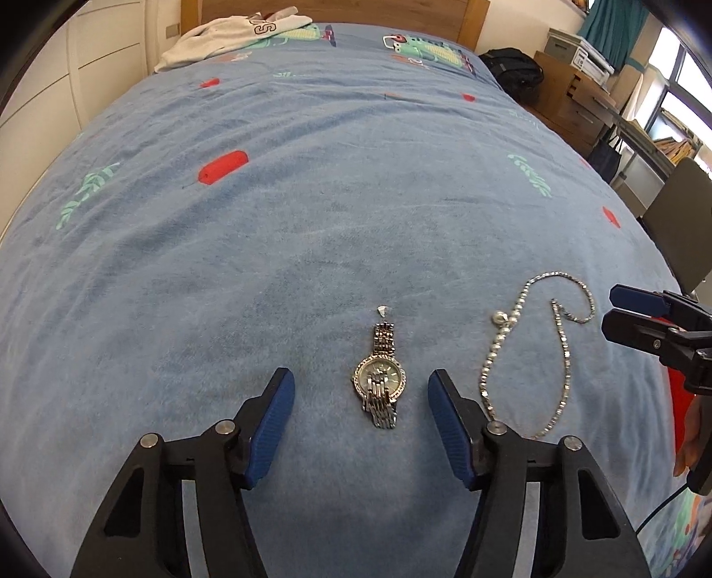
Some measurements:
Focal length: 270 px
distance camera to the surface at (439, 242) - 168 mm
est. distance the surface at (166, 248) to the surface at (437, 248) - 170 mm
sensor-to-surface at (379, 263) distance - 153 mm
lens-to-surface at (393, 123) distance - 265 mm
